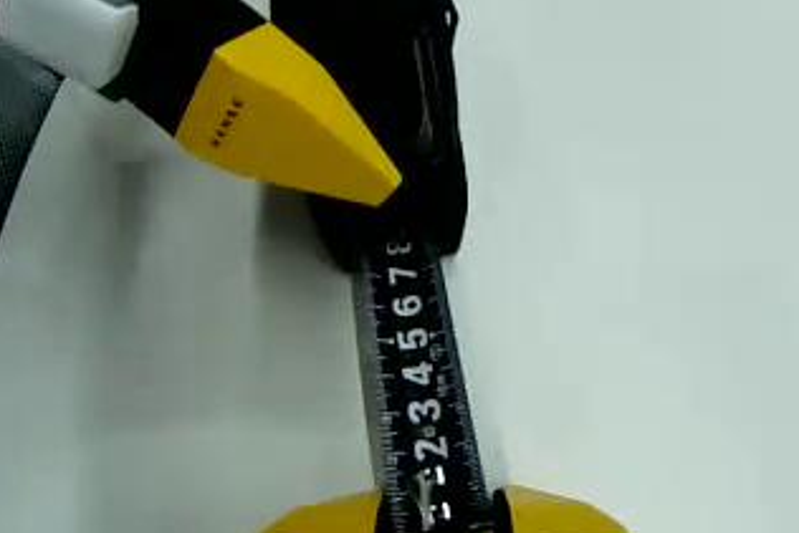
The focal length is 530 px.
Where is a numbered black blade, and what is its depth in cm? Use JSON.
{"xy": [418, 400], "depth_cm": 12.3}
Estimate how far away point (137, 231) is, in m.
0.179
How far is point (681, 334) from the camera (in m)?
0.146
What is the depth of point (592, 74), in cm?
21.1
